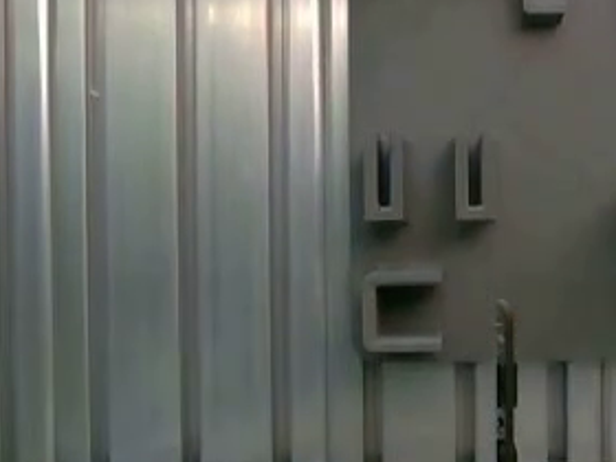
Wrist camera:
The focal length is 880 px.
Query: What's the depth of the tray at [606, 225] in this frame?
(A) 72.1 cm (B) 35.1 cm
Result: B
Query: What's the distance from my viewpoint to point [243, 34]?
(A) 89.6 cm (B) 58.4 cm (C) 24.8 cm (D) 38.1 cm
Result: D
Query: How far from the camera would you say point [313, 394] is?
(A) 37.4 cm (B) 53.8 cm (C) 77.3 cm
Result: A
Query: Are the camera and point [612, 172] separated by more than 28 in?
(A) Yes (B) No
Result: B
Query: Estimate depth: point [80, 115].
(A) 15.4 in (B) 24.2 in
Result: A
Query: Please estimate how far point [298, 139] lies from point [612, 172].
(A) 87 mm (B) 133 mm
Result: B
